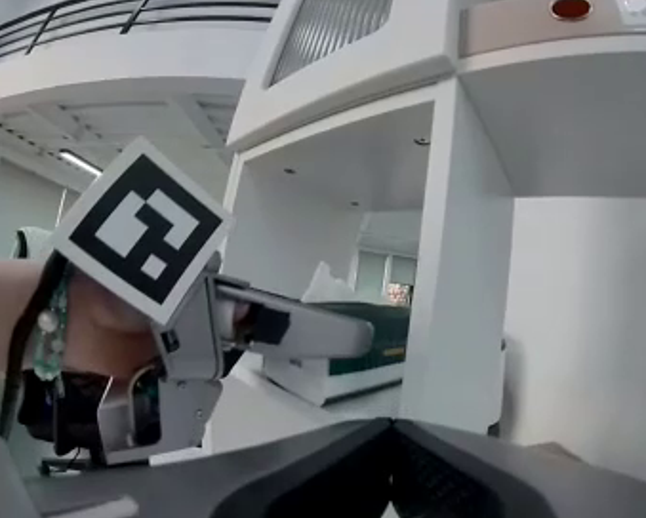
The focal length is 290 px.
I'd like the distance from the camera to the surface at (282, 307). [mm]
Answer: Approximately 171 mm.
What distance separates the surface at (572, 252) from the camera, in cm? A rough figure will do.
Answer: 74 cm or so.
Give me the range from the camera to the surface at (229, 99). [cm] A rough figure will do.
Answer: I'd estimate 252 cm.
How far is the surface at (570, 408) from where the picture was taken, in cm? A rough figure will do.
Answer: 60 cm from the camera.
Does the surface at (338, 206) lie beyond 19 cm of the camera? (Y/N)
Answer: Y
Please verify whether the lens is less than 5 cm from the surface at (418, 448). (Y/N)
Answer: N
